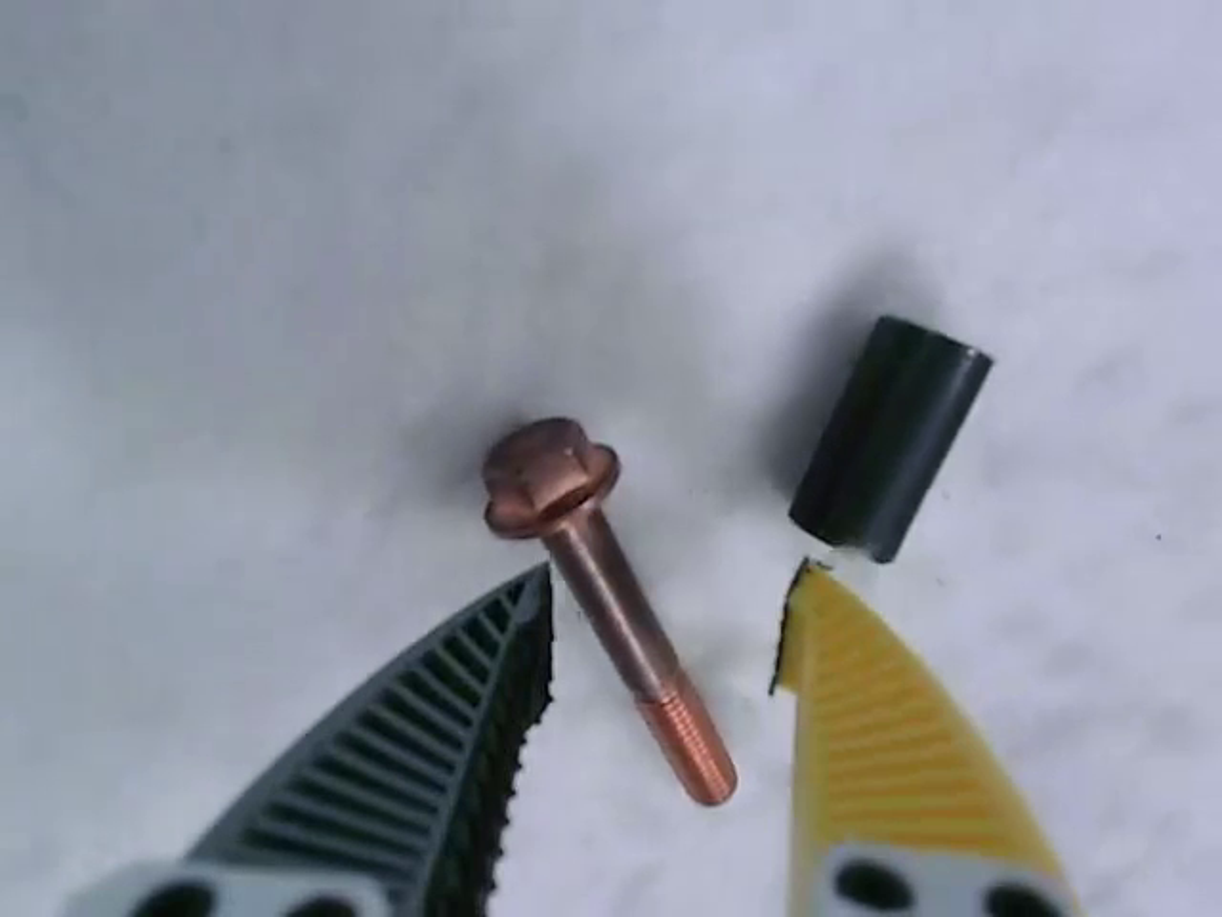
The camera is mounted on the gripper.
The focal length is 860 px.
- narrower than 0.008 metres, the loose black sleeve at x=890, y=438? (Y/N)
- N.
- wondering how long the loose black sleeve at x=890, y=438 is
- 0.036 metres.
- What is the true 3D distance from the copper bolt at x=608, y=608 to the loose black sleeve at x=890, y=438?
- 0.051 metres.
